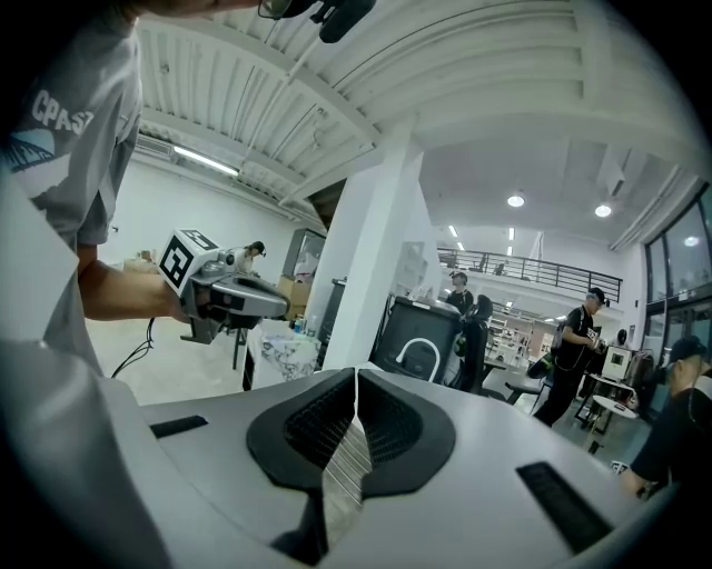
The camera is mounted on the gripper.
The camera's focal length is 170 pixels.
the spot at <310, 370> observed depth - 3.9 feet
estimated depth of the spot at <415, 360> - 3.7 feet
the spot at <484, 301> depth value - 3.3 feet
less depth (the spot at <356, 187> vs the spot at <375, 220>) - The spot at <375, 220>
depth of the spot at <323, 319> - 5.7 feet
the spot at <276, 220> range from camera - 11.5 feet
